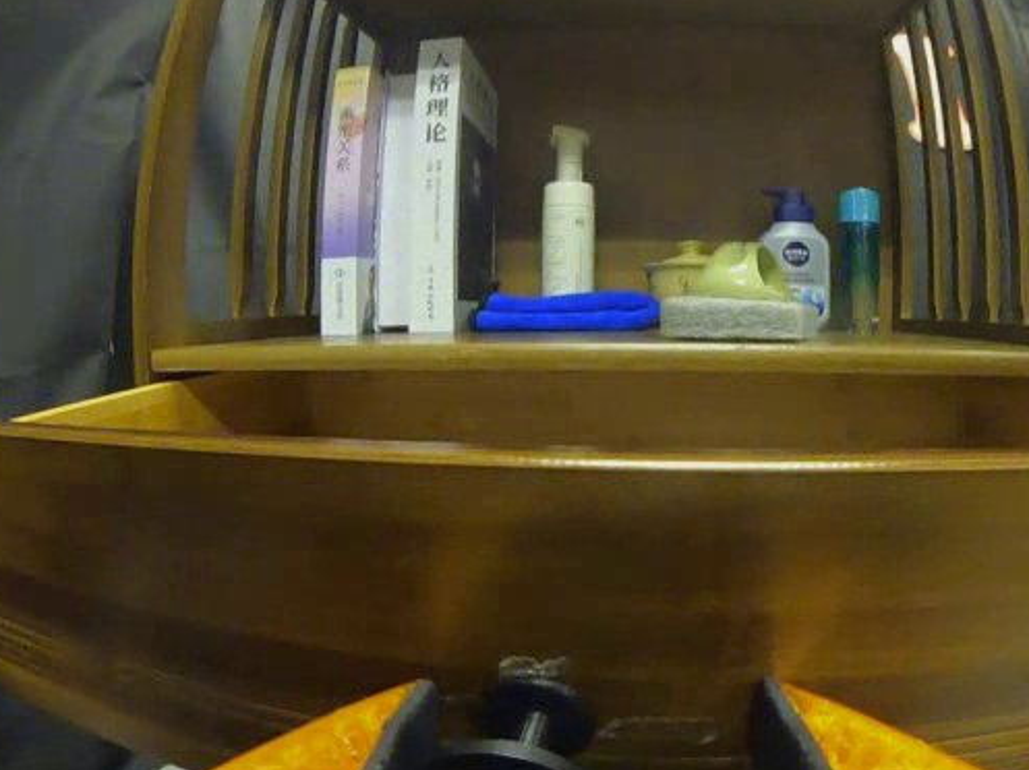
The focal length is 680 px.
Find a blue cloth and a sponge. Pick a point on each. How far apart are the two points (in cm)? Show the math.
Blue cloth: at (584, 311), depth: about 49.0 cm
Sponge: at (694, 315), depth: about 32.9 cm
Gap across the image: about 7.1 cm
Depth gap = 49.0 - 32.9 = 16.1 cm
Straight-line distance = sqrt(gap across the image^2 + depth gap^2) = sqrt(7.1^2 + 16.1^2) = 17.6 cm
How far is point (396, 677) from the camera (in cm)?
15.0
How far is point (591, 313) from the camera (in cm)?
48.9
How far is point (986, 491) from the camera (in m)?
0.132
